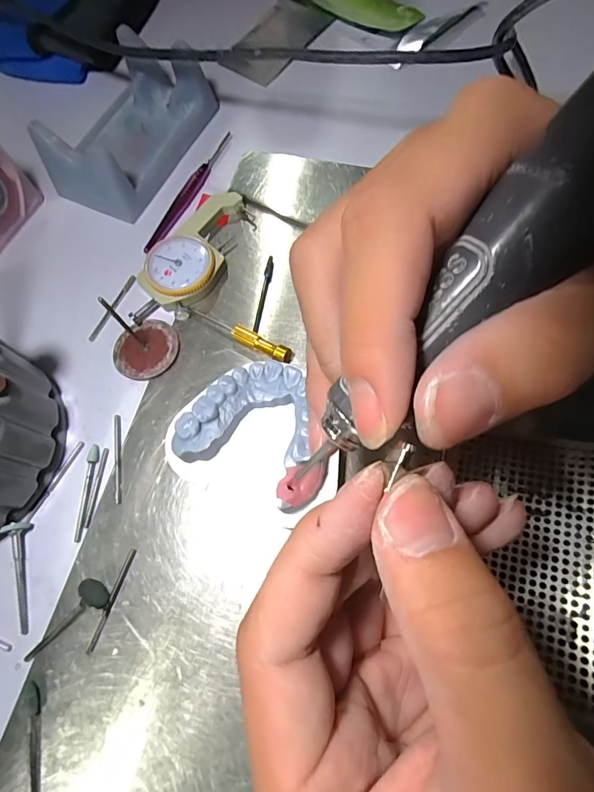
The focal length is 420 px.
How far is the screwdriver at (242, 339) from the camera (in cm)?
21.6
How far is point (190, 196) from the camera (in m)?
0.253
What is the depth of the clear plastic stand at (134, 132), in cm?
25.5
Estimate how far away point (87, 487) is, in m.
0.196
